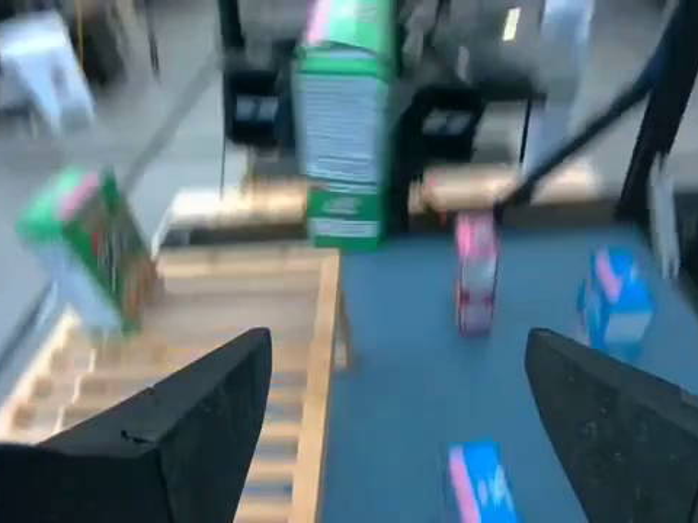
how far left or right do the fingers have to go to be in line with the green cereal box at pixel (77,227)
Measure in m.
It comes to 0.214 meters to the left.
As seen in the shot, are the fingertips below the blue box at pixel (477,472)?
No.
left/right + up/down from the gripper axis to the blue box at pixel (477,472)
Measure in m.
You'd move 0.073 meters to the right and 0.190 meters down.
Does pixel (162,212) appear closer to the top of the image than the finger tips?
Yes.
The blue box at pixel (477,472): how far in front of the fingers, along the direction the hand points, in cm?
16.0 centimeters.
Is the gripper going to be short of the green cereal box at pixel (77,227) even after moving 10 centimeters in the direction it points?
Yes.
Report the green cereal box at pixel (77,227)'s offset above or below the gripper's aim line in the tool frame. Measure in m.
Move the gripper 0.034 meters down.
